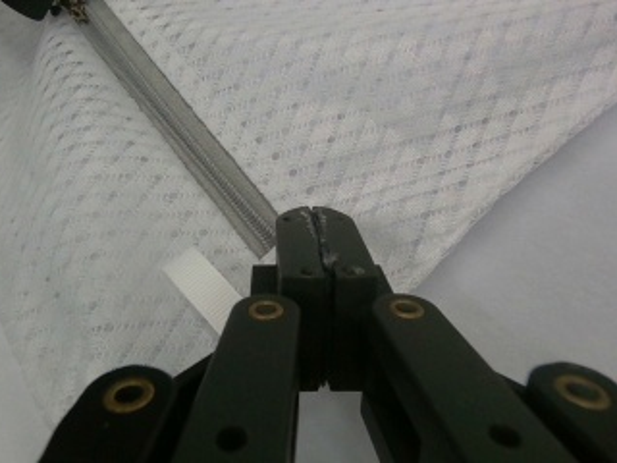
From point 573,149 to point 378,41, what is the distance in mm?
65

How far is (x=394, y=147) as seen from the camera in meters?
0.110

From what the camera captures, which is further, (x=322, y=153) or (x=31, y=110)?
(x=31, y=110)

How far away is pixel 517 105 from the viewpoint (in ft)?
0.403

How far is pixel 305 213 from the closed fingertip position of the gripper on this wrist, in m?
0.021

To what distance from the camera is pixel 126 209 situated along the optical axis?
0.343ft

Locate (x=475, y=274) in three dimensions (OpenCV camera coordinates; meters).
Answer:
(0.041, 0.011, 0.105)

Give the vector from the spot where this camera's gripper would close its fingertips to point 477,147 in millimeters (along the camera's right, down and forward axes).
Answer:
(43, -29, 4)

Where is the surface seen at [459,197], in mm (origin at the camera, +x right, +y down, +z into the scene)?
(37, -8, 104)

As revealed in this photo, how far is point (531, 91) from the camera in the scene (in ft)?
0.408

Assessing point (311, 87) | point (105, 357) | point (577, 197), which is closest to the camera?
point (105, 357)

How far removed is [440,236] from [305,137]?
0.144 feet

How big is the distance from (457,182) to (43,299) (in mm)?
106

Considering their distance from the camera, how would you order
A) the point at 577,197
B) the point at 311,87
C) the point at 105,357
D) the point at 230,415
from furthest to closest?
the point at 311,87
the point at 577,197
the point at 105,357
the point at 230,415

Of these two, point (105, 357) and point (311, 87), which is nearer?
point (105, 357)

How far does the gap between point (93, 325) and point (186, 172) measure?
46 mm

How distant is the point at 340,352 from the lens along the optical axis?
0.075 meters

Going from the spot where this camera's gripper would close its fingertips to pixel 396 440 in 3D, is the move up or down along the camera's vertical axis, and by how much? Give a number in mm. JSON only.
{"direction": "down", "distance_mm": 26}

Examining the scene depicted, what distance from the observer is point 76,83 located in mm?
141

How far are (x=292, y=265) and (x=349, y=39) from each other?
3.68 inches

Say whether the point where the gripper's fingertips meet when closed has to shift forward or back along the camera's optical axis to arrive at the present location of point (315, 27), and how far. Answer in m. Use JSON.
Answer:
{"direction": "forward", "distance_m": 0.031}

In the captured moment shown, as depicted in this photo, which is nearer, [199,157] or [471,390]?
[471,390]

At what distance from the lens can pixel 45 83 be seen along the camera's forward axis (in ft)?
0.474

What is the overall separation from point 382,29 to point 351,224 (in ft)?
0.268

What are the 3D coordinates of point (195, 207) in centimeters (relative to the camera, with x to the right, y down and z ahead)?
(-2.9, -0.6, 10.7)

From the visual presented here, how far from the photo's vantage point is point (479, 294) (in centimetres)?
10.3

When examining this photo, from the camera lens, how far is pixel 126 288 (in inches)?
3.78
